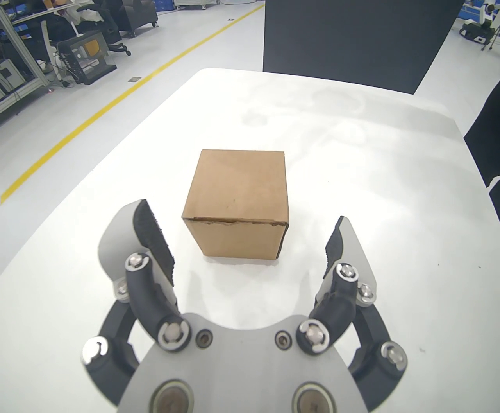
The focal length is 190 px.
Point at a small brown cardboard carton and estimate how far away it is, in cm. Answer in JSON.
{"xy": [238, 207], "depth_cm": 14.5}
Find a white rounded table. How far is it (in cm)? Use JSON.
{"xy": [351, 156], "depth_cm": 28.8}
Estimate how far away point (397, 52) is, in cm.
70.0
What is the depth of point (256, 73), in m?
0.457
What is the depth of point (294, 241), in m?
0.218
